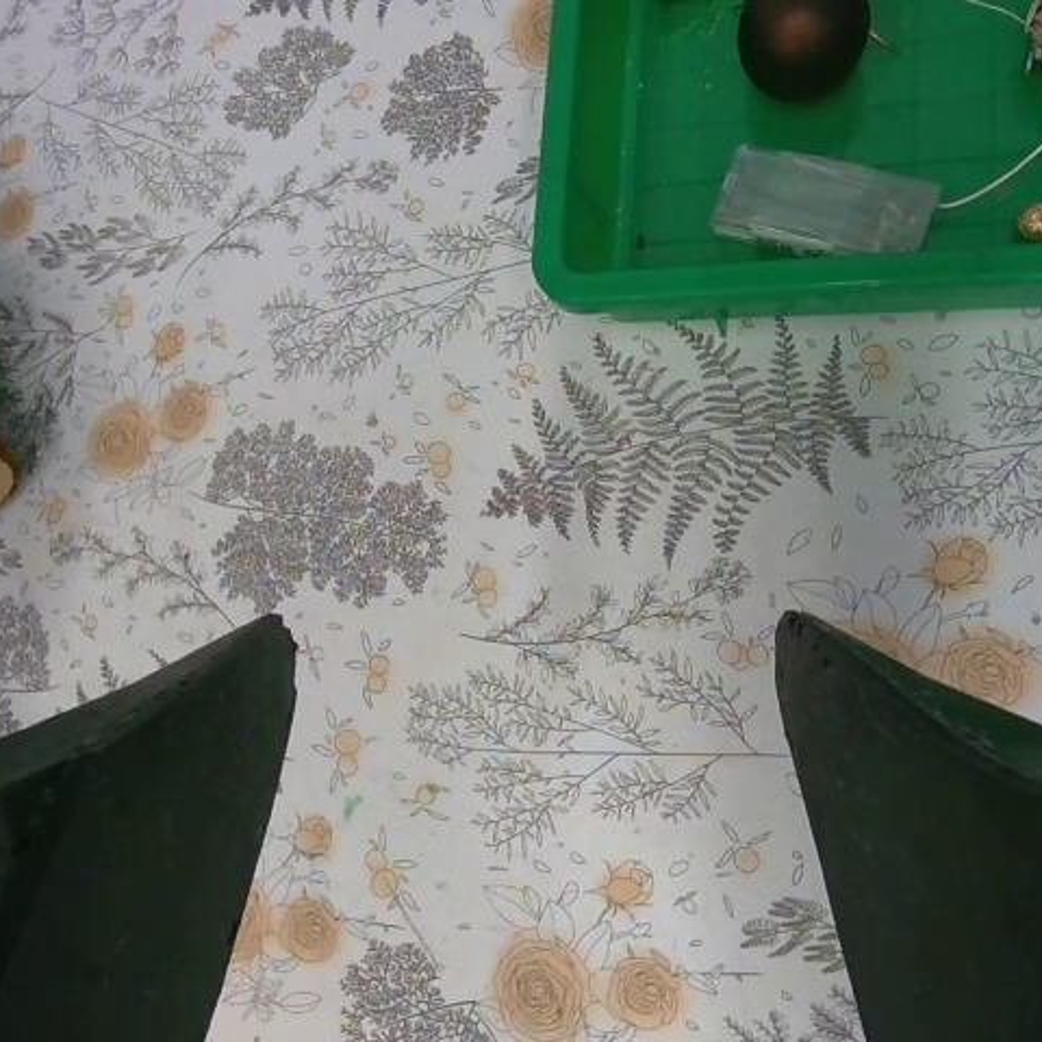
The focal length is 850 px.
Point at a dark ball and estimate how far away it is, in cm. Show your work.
Location: (799, 44)
Edge pixels: (739, 51), (862, 51)
Apparent size = 862 − 739 = 123 px
Physical size ≈ 4.5 cm
Distance = focal length × physical size ÷ apparent size = 850 × 4.5 ÷ 123 = 31.1 cm
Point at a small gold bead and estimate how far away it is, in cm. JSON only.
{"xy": [1040, 222], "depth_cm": 29.7}
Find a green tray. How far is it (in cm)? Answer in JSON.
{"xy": [654, 107], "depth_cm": 36.1}
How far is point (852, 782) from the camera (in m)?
0.114
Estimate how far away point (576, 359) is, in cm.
36.0
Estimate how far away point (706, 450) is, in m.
0.339
